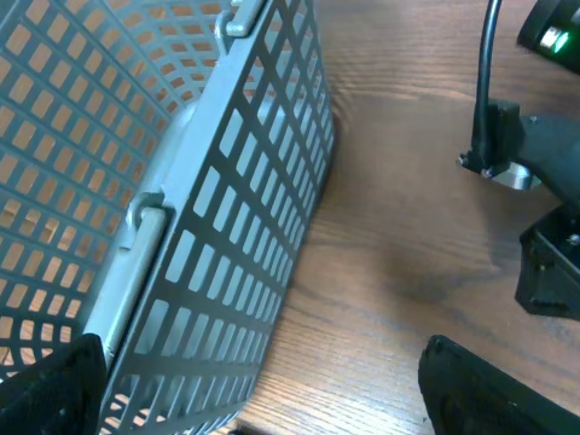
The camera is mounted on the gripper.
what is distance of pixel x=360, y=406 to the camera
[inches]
14.3 inches.
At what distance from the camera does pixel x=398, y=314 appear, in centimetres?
38.2 centimetres.
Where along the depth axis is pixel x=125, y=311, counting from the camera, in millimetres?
133 millimetres.
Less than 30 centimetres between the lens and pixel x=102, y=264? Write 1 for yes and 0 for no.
0
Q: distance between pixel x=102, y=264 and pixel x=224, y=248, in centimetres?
29.5 centimetres.
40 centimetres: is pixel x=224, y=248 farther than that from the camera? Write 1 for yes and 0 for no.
0
